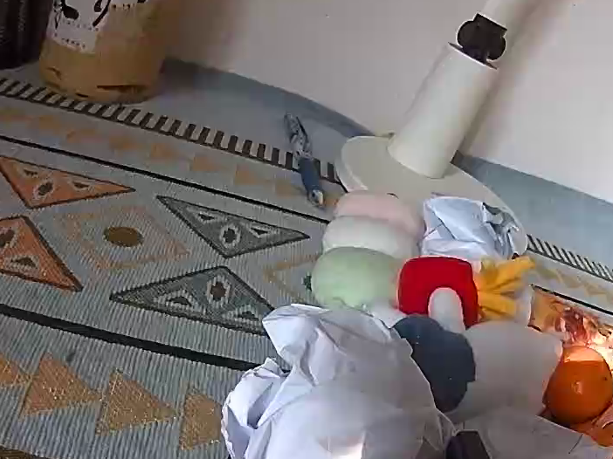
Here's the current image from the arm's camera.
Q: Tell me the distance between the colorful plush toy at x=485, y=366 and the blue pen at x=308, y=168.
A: My estimate is 8.1 inches.
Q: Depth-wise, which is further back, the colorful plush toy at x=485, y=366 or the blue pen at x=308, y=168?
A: The blue pen.
